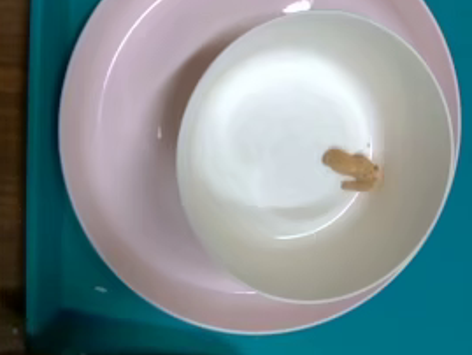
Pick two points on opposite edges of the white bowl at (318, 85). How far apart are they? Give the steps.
True span ≈ 12.0 cm
Edge pixels: (250, 286), (379, 27)
Apparent span = sqrt((379 - 250)^2 + (286 - 27)^2) = 289 px
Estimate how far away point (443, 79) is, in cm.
27.5
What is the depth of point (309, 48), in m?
0.255
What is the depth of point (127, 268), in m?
0.250
